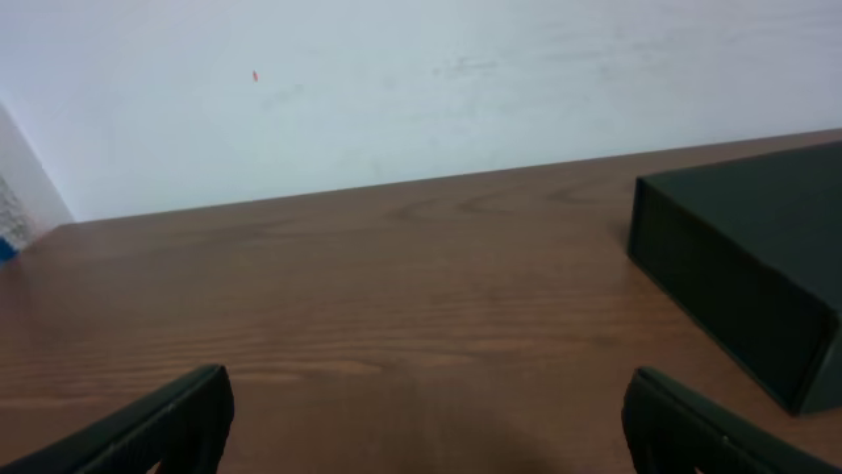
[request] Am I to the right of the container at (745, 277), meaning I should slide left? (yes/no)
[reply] No
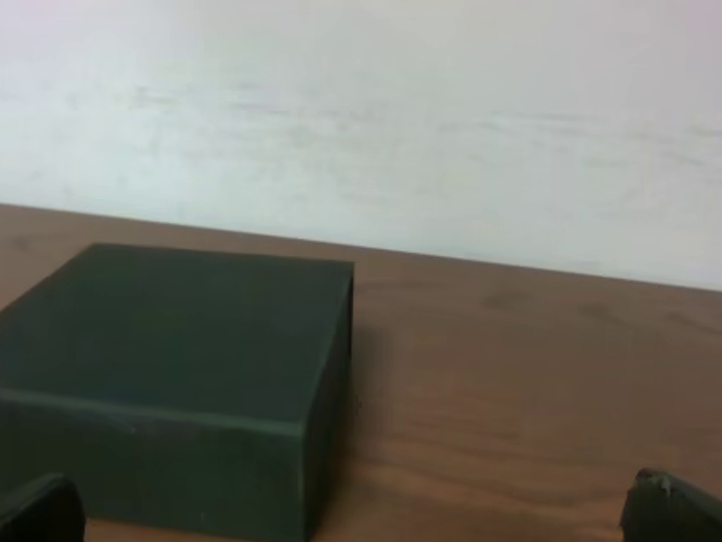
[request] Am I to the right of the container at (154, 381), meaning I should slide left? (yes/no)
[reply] Yes
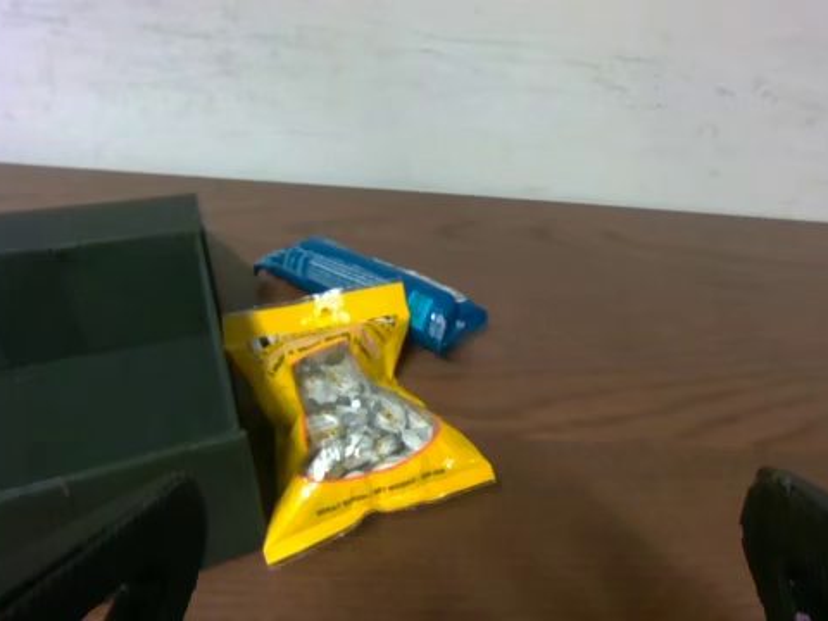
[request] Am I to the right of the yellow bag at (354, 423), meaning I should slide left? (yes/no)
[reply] Yes
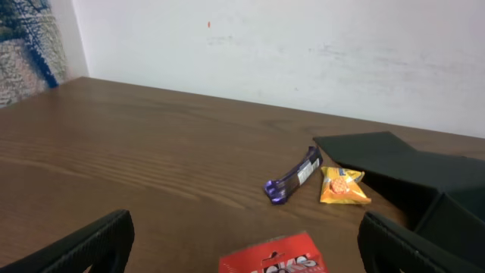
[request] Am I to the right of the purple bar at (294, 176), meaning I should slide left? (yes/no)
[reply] No
